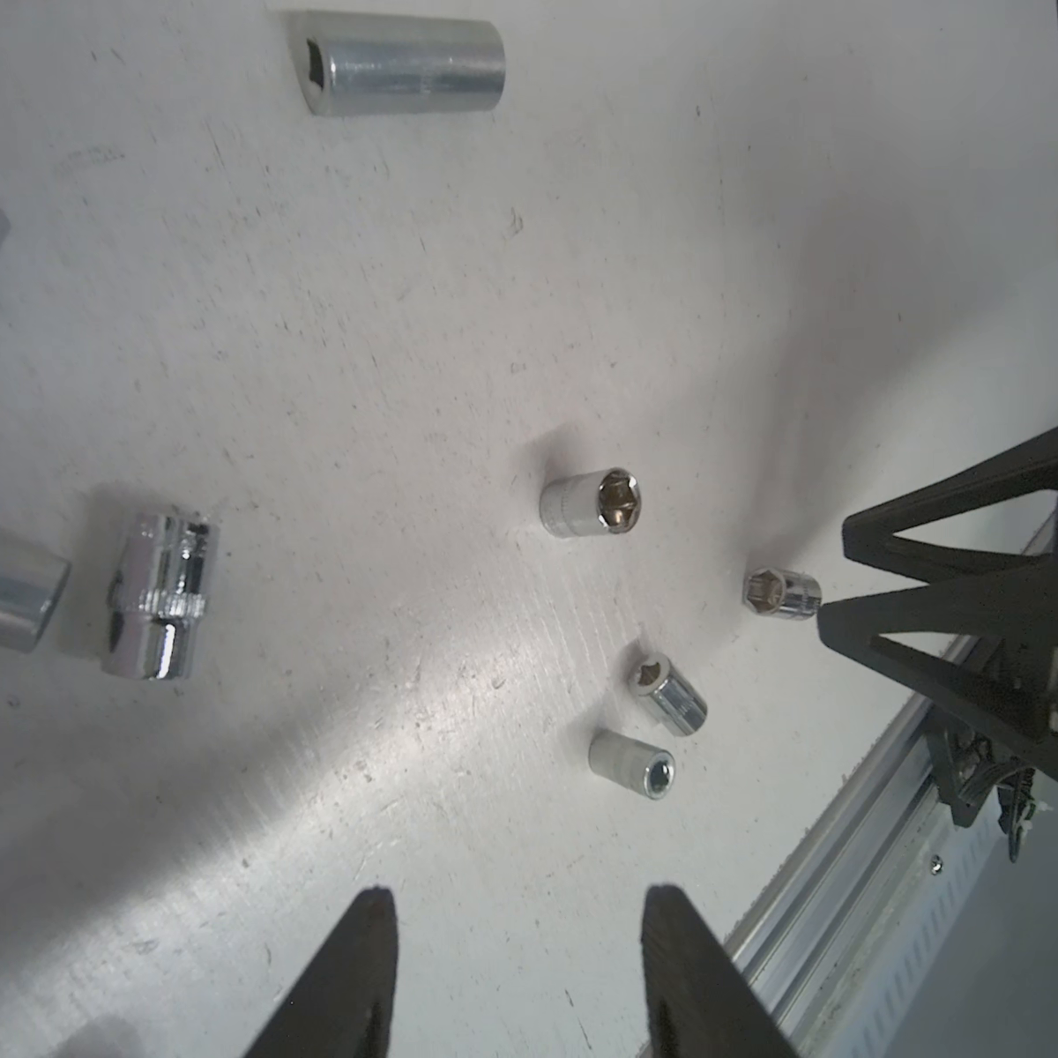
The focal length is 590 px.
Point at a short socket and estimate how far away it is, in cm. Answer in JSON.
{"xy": [591, 504], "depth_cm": 15.3}
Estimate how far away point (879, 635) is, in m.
0.189
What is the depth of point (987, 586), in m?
0.157
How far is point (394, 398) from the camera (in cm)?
14.5
